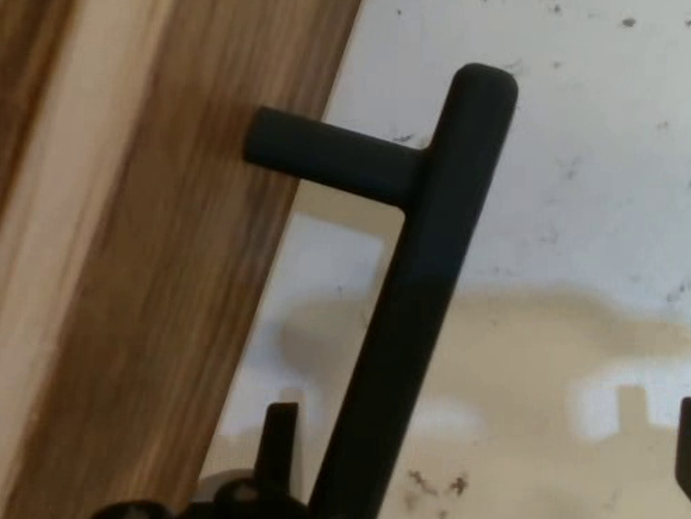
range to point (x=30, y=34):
5 in
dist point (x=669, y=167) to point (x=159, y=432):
6 in
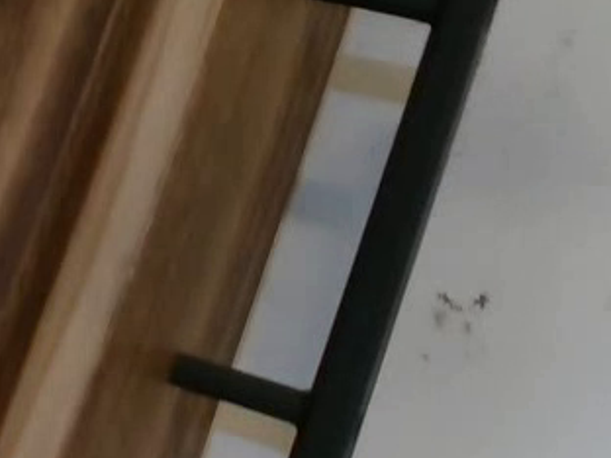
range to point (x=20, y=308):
11 in
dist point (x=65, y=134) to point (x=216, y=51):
2 in
